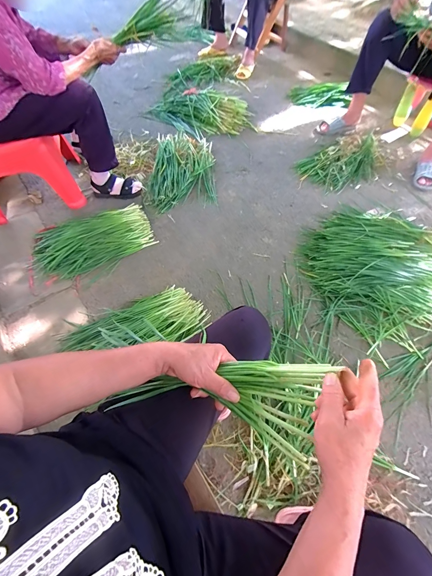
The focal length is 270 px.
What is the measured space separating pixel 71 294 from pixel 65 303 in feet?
0.129

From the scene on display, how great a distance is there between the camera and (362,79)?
1.352 meters

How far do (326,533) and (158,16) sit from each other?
1.395 metres

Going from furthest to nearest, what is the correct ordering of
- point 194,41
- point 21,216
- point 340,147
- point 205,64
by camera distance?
point 194,41 > point 205,64 > point 340,147 > point 21,216

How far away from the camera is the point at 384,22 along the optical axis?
3.833 ft

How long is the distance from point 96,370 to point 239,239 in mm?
880

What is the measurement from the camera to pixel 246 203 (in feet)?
4.104

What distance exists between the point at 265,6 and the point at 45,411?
2520mm

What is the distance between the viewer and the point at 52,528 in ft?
0.623

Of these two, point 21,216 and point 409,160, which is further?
point 409,160

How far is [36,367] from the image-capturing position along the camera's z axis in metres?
0.330

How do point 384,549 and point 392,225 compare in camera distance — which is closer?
point 384,549

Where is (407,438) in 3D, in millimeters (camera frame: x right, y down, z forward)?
(539, 422, 764)

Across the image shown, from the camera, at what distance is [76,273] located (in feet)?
3.445

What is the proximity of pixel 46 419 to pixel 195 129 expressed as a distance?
5.249 feet

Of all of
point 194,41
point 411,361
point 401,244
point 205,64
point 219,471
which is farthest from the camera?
point 194,41

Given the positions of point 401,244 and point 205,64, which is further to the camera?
point 205,64

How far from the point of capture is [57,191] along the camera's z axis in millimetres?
1153

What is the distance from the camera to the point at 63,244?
105.4 centimetres

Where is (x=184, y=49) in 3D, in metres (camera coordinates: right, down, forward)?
(-0.253, -1.910, 2.158)

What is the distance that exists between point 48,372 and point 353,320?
0.909m

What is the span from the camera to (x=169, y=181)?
49.73 inches

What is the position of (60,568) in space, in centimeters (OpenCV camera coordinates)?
(-10.0, 18.1, 17.4)
